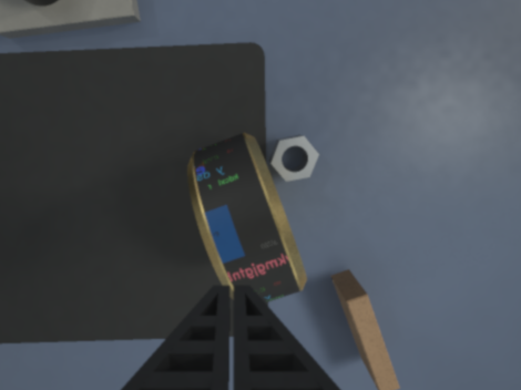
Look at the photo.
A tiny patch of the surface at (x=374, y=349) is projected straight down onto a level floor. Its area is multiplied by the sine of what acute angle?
90 deg
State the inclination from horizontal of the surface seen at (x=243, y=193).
33 deg
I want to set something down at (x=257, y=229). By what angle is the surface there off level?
13 deg
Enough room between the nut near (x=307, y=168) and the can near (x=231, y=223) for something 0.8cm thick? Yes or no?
No
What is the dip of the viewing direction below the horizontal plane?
74 deg
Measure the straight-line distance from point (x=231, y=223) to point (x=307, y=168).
8.5cm
